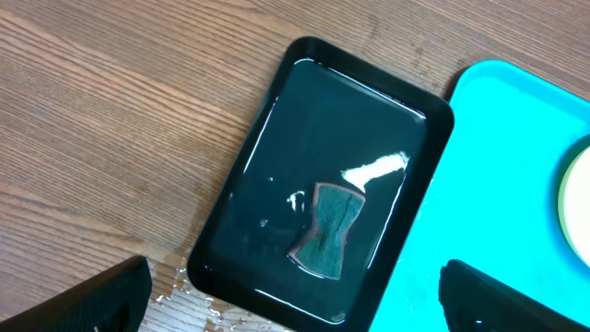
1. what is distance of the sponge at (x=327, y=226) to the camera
approx. 30.3 centimeters
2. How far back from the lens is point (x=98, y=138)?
approx. 31.2 centimeters
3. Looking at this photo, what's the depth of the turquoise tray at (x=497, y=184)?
approx. 34.3 centimeters
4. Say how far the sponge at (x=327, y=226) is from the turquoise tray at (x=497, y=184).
approx. 20.8 centimeters
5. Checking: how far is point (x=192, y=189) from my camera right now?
approx. 31.8 centimeters
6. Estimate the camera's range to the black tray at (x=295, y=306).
approx. 31.8 centimeters
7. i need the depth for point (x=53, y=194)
approx. 30.6 centimeters
